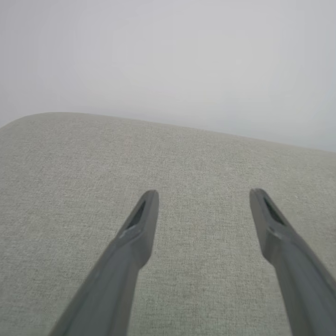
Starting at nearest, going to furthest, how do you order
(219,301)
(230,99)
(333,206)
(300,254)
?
1. (300,254)
2. (219,301)
3. (333,206)
4. (230,99)

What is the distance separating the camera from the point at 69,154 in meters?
0.339

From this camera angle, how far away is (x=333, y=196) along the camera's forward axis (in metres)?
0.284

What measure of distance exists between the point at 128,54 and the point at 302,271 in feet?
1.729

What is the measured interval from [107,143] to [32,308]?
0.232 meters

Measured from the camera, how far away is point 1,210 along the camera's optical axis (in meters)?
0.258

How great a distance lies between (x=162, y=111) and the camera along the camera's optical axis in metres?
0.566

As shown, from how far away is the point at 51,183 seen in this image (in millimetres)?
291

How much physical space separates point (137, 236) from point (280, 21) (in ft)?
1.710

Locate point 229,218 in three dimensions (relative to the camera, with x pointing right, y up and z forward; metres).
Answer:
(0.068, -0.056, 0.250)

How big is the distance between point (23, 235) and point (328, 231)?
1.030 feet

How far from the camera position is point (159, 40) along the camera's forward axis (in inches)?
18.58

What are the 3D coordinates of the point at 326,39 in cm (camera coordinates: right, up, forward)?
(33.6, 27.6, 43.0)

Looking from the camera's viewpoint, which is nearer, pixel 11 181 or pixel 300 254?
pixel 300 254

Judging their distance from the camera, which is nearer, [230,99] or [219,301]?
[219,301]

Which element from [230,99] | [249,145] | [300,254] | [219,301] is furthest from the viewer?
[230,99]

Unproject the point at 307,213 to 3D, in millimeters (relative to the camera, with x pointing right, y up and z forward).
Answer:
(169, -56, 259)

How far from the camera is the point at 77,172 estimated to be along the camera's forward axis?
30.6 centimetres

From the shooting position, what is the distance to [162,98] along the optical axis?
1.791 feet

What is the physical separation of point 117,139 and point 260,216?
326 mm

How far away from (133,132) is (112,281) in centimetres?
35.5

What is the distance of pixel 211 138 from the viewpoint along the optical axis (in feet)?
1.303
